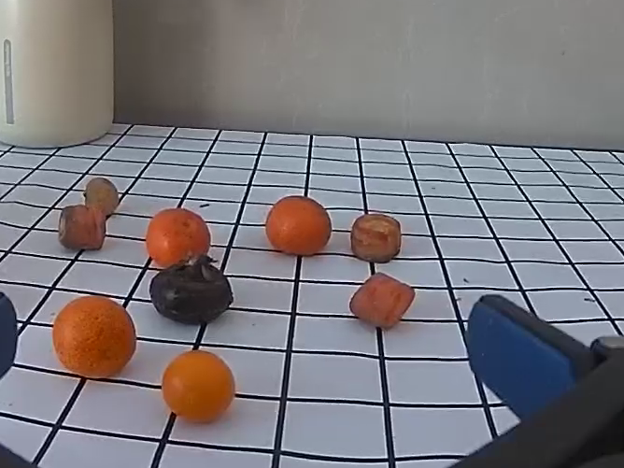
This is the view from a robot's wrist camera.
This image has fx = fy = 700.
### Which side edge of the image is the dark round fruit @ column 191, row 290 not nearer to than the brown cut fruit @ column 373, row 235, right or left?
right

### If you cut the photo vertically between the brown cut fruit @ column 373, row 235 and the dark round fruit @ column 191, row 290, would the dark round fruit @ column 191, row 290 be on the left-hand piece?
yes

